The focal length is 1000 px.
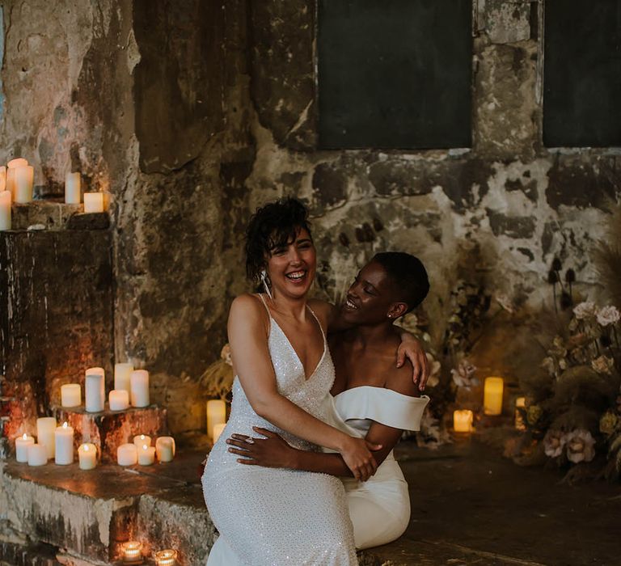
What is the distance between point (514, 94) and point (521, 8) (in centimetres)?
35

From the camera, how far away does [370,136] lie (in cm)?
447

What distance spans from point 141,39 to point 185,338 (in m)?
1.27

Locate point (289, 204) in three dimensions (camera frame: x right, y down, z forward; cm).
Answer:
(-6, -22, 282)

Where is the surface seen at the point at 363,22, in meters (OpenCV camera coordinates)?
(0.23, -1.15, 4.40)

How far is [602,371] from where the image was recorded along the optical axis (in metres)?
3.64

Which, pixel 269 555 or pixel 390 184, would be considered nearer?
pixel 269 555

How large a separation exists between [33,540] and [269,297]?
156cm

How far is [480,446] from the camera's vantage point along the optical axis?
13.5 ft

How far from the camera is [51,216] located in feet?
13.3

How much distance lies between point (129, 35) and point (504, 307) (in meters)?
1.89

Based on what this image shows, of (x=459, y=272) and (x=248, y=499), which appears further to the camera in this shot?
(x=459, y=272)

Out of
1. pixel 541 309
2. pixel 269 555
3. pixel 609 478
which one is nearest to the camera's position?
pixel 269 555

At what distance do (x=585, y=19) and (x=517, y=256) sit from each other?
1.00 m

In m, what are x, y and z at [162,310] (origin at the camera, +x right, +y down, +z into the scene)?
(-0.62, 0.11, 4.22)

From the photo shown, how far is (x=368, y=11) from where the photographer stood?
4391 mm

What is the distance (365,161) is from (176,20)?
1025mm

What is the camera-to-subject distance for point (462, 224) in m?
4.33

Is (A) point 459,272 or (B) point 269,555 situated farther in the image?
(A) point 459,272

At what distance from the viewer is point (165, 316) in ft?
13.9

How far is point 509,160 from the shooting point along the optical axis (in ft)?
13.8

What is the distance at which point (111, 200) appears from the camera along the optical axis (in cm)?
412

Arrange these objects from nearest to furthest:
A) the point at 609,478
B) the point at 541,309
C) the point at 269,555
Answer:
the point at 269,555 → the point at 609,478 → the point at 541,309
